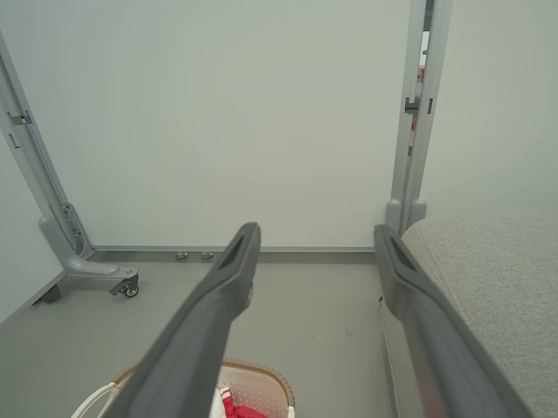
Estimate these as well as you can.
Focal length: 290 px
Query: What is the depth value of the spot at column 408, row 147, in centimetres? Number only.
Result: 67.3
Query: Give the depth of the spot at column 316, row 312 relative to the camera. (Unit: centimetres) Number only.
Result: 71.6
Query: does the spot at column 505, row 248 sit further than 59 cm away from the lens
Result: No.
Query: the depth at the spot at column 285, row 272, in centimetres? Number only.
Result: 86.5
